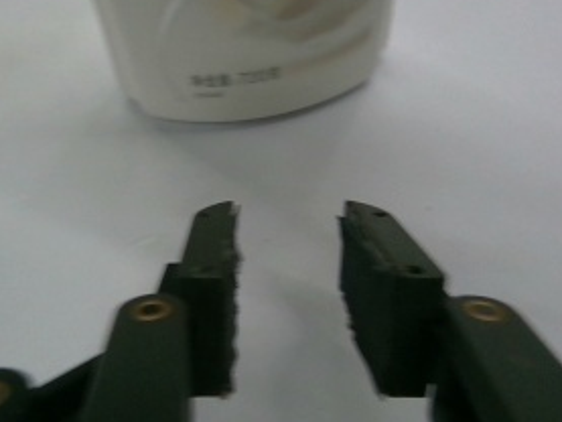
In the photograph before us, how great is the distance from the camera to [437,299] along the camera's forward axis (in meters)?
0.073

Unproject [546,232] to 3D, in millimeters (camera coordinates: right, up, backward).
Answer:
(82, -7, -142)

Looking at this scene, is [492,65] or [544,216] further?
[492,65]

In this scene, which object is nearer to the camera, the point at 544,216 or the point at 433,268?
the point at 433,268

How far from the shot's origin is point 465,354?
0.208 feet

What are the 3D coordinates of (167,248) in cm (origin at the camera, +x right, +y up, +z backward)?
(-3.7, -1.2, -13.9)

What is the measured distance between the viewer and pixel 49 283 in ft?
0.438

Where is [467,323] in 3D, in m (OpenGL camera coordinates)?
(0.028, -0.017, -0.067)

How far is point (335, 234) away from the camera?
142 millimetres

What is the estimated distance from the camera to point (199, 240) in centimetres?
8.4

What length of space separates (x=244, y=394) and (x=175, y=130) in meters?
0.095

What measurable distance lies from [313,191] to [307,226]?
1.3 centimetres

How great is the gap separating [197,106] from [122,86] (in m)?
0.038

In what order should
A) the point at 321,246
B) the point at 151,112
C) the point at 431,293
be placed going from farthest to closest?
1. the point at 151,112
2. the point at 321,246
3. the point at 431,293

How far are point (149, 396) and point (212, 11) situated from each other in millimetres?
108

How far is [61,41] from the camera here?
0.612 ft

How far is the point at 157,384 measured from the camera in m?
0.054

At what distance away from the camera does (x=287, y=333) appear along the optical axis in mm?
127

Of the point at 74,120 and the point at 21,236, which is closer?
the point at 21,236

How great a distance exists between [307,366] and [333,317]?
0.62 inches

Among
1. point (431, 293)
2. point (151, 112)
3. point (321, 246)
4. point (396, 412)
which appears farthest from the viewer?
point (151, 112)

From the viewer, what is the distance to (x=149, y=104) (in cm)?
15.8
